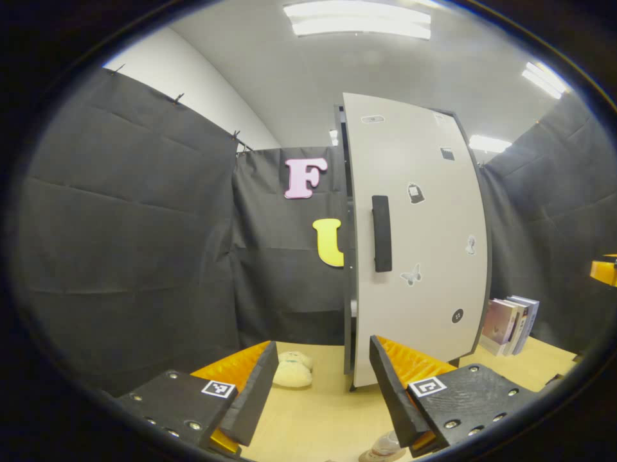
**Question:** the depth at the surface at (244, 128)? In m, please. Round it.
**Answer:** about 2.1 metres

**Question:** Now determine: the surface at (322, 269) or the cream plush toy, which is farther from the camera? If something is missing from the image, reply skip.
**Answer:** the surface at (322, 269)

